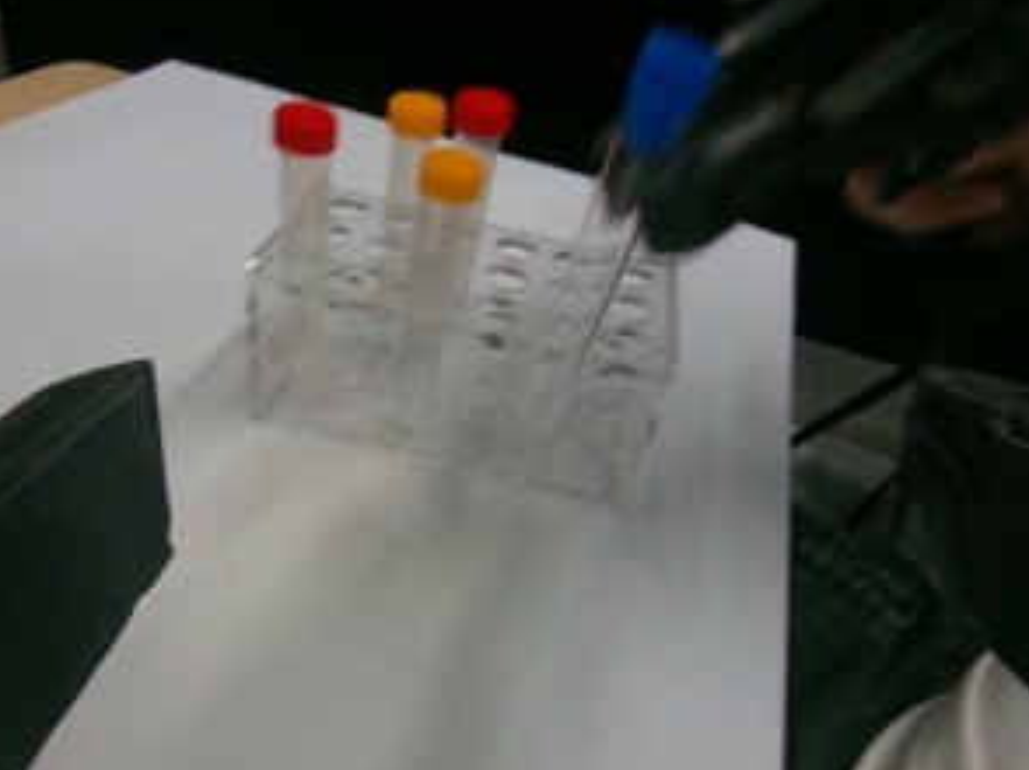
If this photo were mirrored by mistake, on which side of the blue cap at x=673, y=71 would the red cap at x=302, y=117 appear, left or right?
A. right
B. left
A
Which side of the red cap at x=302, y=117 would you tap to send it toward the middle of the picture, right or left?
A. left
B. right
A
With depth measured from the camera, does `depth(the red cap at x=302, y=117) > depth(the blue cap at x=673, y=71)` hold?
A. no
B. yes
B
